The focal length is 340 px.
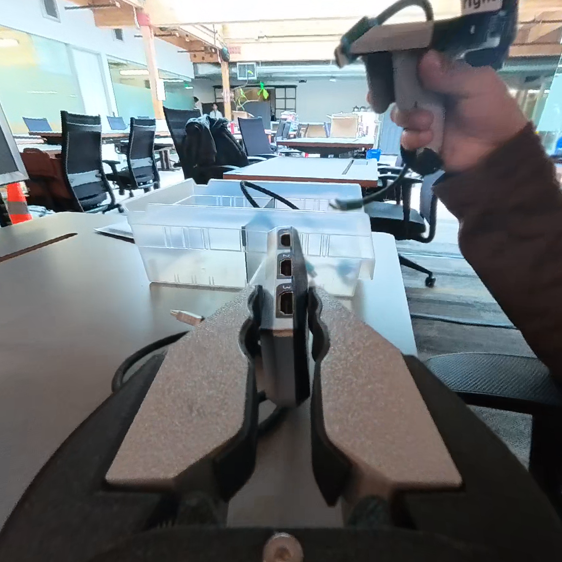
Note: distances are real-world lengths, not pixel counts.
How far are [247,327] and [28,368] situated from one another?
0.278 meters

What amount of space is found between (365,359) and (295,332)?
35 mm

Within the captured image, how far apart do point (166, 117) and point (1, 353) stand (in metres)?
2.067

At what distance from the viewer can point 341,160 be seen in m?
2.455

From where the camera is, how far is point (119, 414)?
0.243 feet

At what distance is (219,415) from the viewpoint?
7.3cm

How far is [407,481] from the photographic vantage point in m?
0.059

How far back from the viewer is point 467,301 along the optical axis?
209.5cm

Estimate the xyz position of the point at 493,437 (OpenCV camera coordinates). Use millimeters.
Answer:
(45, 33, 68)

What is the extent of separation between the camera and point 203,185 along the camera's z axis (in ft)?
1.944

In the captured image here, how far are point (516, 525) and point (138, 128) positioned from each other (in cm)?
408.3

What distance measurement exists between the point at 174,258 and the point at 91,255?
0.675ft

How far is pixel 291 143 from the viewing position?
117.92 inches

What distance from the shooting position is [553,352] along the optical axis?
0.322 m

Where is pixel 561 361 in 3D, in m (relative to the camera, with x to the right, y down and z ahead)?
(0.274, 0.080, 0.320)

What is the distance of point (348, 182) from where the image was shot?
1.583m

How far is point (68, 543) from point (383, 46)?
13.06 inches

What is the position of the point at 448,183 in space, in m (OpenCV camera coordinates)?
(0.161, -0.091, 0.337)
